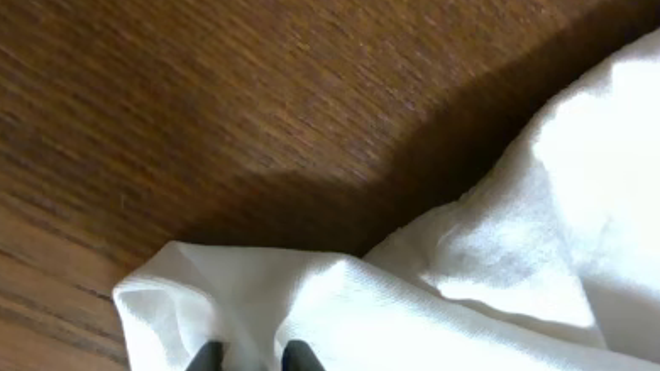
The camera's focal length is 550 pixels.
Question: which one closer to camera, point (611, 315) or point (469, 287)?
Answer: Point (469, 287).

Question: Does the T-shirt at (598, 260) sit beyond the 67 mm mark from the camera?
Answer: Yes.

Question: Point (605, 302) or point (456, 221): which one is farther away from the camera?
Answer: Point (605, 302).

